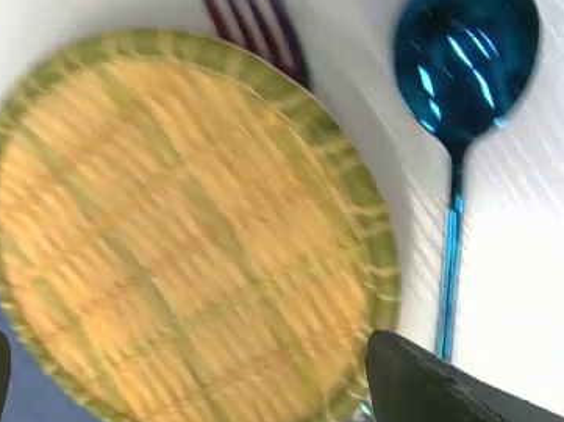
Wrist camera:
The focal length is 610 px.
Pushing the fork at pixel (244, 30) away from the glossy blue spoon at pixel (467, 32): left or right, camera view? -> Left
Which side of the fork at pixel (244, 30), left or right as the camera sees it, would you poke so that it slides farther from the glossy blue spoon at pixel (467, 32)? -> Right
